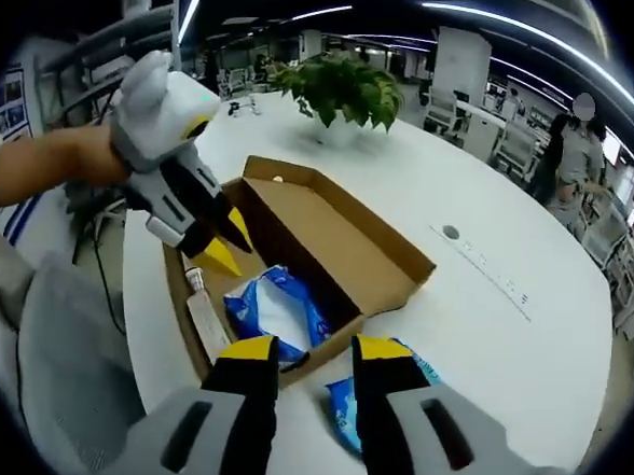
> From where this photo was taken, how far away is the point at (x=404, y=234) in cm? Round it.
The camera is 40 centimetres from the point at (x=404, y=234).
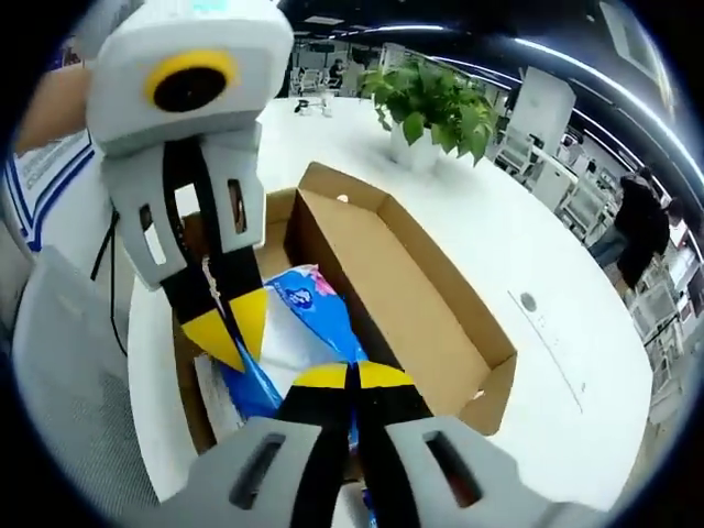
> From where this photo was taken, how far away is the soft blue-and-white plastic pack at (x=314, y=319) in cm? Round it.
The camera is 13 centimetres from the soft blue-and-white plastic pack at (x=314, y=319).
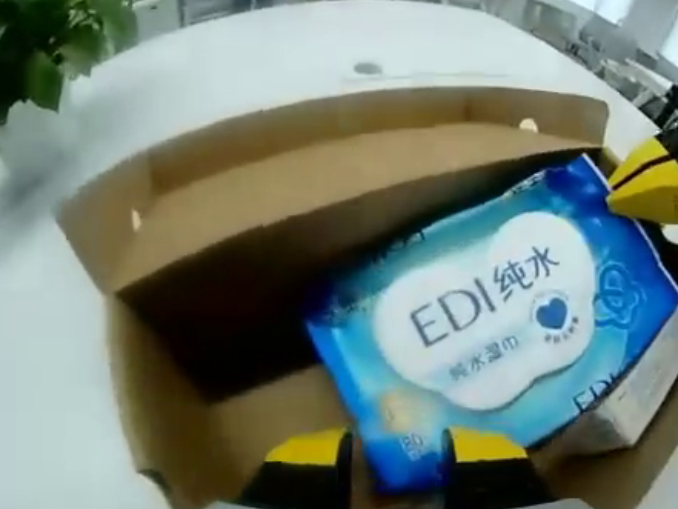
> From where this photo was taken, how far away is the open box at (x=202, y=228) in cm? Round it.
The camera is 12 centimetres from the open box at (x=202, y=228).
